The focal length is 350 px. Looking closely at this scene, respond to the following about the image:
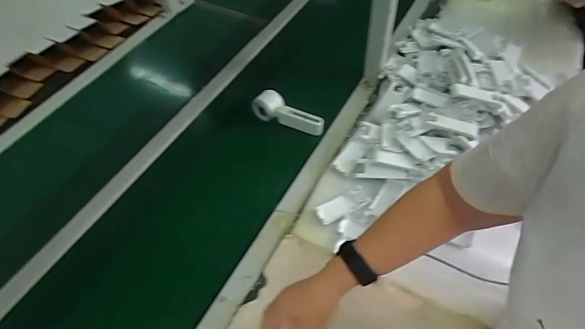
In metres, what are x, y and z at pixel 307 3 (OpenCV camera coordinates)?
(0.048, -0.521, 1.144)

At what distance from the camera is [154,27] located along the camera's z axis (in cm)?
97.0

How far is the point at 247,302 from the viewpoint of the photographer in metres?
0.585

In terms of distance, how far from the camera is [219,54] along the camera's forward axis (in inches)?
49.01

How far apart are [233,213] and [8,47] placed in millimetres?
704

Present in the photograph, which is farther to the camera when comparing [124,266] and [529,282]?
[124,266]

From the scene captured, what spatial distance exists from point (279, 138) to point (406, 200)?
416 mm

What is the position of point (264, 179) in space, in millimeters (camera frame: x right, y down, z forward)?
(-57, 31, 718)

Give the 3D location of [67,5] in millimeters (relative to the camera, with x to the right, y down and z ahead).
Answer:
(-544, -385, 857)

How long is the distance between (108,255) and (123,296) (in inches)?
2.80

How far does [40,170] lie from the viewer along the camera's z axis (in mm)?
1108

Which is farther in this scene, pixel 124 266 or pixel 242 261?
pixel 242 261

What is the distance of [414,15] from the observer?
1.098 metres

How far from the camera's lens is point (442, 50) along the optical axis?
0.811 m

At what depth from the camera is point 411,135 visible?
27.45 inches

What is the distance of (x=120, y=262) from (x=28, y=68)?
0.613 m

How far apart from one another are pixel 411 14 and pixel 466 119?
1.671 feet

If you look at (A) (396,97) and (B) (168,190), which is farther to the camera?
(A) (396,97)

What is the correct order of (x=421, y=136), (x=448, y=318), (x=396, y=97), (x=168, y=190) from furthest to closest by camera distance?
(x=396, y=97)
(x=421, y=136)
(x=168, y=190)
(x=448, y=318)

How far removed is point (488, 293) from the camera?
0.546 meters

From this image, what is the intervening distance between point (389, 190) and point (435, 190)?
0.772ft

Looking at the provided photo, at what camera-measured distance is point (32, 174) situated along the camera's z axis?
3.623ft

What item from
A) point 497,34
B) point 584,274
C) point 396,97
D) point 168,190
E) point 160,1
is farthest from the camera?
point 160,1
